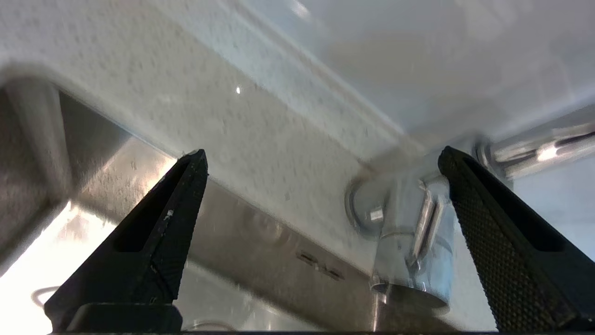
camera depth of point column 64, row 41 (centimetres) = 19.8
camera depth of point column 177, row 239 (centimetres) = 8.9
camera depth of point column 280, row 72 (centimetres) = 25.4
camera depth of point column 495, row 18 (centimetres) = 17.6
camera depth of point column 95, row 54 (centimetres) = 20.5
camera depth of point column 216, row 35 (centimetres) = 24.4
